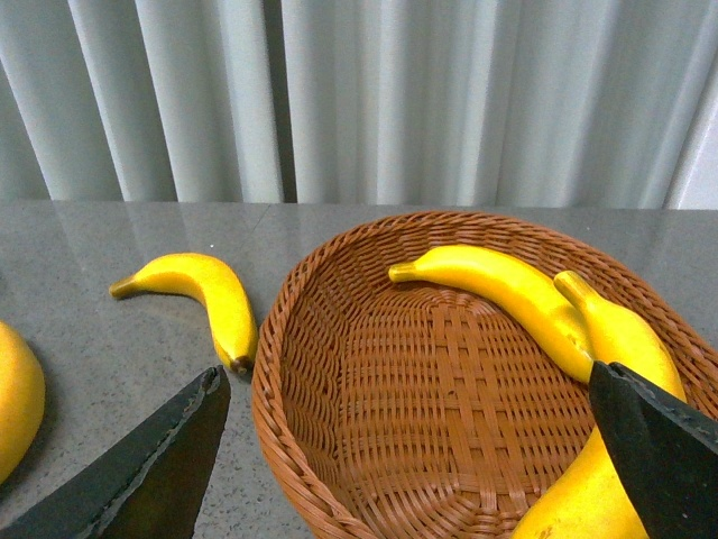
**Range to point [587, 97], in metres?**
0.552 m

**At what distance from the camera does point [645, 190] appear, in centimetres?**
61.1 cm

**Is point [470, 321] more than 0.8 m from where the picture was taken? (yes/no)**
No

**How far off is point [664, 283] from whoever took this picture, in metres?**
0.432 m

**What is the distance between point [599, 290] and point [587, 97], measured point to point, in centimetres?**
33.4 cm

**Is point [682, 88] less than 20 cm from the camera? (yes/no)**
No

